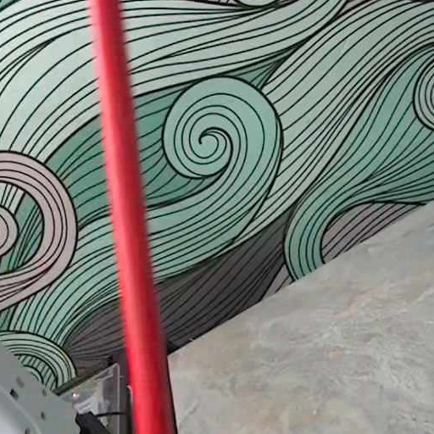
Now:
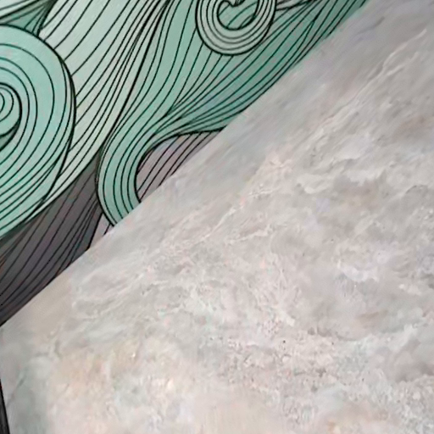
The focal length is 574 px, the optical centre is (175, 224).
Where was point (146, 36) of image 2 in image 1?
[361, 103]
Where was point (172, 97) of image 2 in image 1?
[375, 165]
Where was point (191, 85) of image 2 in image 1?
[396, 155]
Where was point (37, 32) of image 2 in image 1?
[261, 87]
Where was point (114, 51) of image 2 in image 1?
[328, 113]
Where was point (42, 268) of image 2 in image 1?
[218, 304]
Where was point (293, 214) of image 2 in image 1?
out of view
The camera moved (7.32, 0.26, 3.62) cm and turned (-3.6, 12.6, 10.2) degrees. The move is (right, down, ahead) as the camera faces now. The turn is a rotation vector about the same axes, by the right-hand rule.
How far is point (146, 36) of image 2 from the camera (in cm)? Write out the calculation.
Match in image 1: (361, 103)
Lens distortion: small, but non-square pixels can throw off triangulation
Depth ≈ 67.6 cm
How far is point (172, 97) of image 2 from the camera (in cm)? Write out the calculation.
Match in image 1: (375, 165)
Lens distortion: small, but non-square pixels can throw off triangulation
Depth ≈ 72.0 cm
